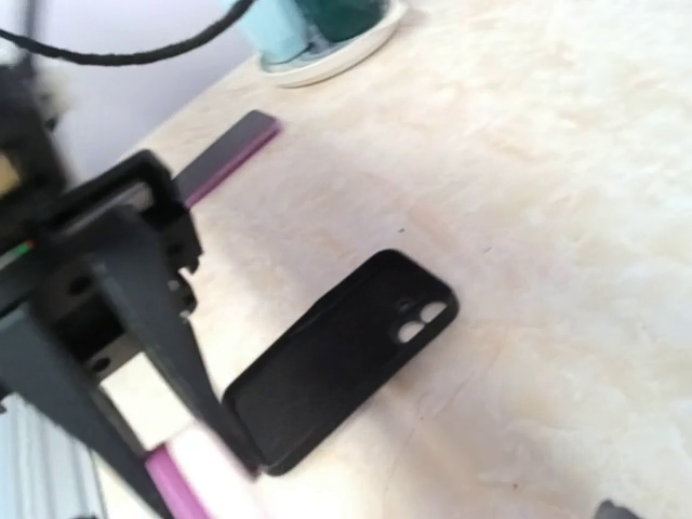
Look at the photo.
### In this picture, how far from the camera is pixel <311, 479> (inches)? No need to be exact.
11 in

### What distance separates pixel <541, 457> from pixel <185, 400> (inches)? No need to be exact.
7 in

### So which is further, pixel <234, 402> or pixel <541, 457>?
pixel <234, 402>

### how far is pixel <234, 402> from pixel <305, 197> in real life
[inches] No need to be exact.
8 in

### dist pixel <430, 174> to pixel <311, 479> (inches)? No need to be exact.
9 in

### Report the depth value at pixel <185, 400>. [inches] No need to be exact.
6 in

